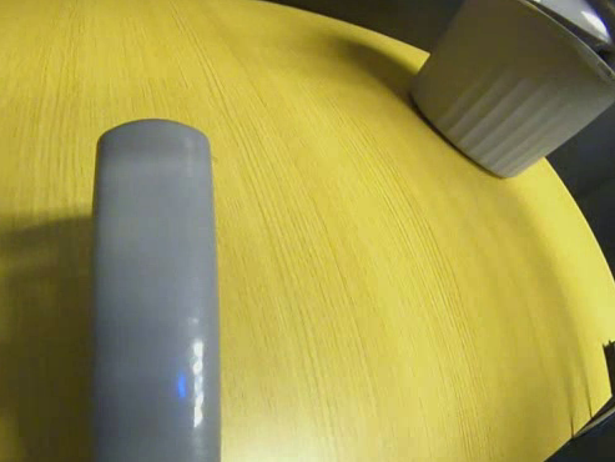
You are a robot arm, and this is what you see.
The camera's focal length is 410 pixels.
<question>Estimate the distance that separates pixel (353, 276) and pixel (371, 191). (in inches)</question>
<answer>About 3.6 inches</answer>
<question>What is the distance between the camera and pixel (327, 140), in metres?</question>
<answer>About 0.324 metres</answer>
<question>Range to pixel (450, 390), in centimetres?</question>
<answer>About 23.5 centimetres</answer>
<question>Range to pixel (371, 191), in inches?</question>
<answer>About 12.1 inches</answer>
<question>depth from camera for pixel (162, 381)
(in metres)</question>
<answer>About 0.088 metres</answer>
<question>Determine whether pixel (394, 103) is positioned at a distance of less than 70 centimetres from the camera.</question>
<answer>Yes</answer>
